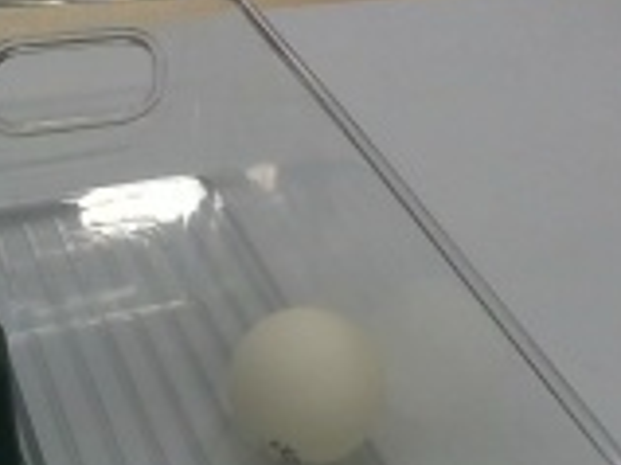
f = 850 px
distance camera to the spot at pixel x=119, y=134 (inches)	11
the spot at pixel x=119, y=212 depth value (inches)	11
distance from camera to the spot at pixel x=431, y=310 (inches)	11
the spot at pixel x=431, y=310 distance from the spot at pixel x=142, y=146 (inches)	4
